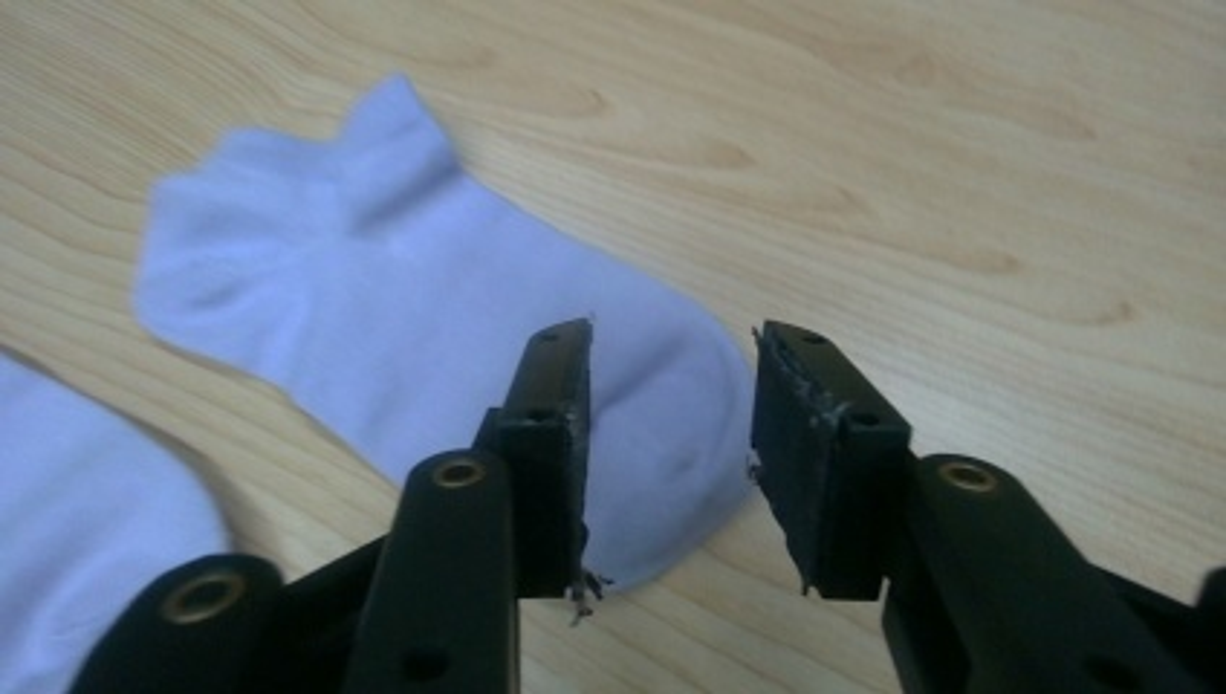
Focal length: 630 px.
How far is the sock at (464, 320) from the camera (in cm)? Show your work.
True size ≈ 18.7 cm
Endpoints: (206, 162), (744, 491)
Apparent size = √((744 - 206)² + (491 - 162)²) = 631 px
Distance from the camera = focal length · true size / apparent size = 630 · 18.7 / 631 = 18.7 cm
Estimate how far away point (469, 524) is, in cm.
6.2
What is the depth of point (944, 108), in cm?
20.4
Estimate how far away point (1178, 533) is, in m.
0.159
